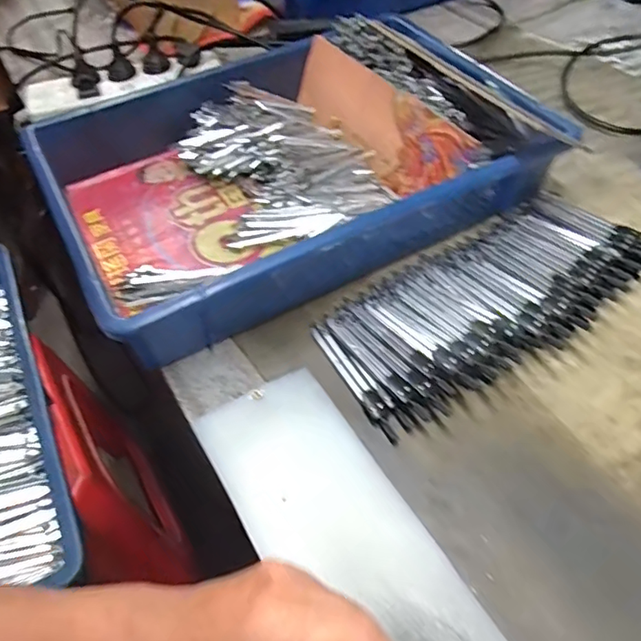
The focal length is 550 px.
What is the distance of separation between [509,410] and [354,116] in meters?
0.318

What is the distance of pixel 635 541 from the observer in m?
0.335

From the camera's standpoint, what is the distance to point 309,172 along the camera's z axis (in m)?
0.512

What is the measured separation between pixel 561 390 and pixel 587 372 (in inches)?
1.11

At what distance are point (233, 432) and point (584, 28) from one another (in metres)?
0.701

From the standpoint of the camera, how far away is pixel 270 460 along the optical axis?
0.357 meters

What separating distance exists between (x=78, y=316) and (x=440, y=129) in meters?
0.538

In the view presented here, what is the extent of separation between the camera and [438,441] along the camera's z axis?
0.380 m

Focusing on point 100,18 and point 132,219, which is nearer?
point 132,219

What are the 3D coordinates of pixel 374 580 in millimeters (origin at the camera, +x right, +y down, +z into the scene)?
(31, 149, 315)

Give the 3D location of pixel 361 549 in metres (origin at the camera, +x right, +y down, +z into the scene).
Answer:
(0.024, 0.136, 0.326)

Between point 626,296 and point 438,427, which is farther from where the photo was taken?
point 626,296

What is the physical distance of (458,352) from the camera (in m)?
0.389

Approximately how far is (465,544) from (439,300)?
0.180 m

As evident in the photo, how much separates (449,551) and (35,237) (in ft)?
3.286

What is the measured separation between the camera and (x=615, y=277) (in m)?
0.437

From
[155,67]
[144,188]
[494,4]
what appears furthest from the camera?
[494,4]

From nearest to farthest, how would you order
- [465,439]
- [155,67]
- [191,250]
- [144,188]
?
1. [465,439]
2. [191,250]
3. [144,188]
4. [155,67]

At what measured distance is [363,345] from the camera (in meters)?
0.410

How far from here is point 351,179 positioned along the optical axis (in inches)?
20.63

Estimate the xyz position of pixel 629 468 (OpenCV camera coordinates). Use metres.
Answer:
(0.203, 0.097, 0.367)

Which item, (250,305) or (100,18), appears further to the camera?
(100,18)

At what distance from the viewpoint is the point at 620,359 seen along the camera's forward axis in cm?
41.8
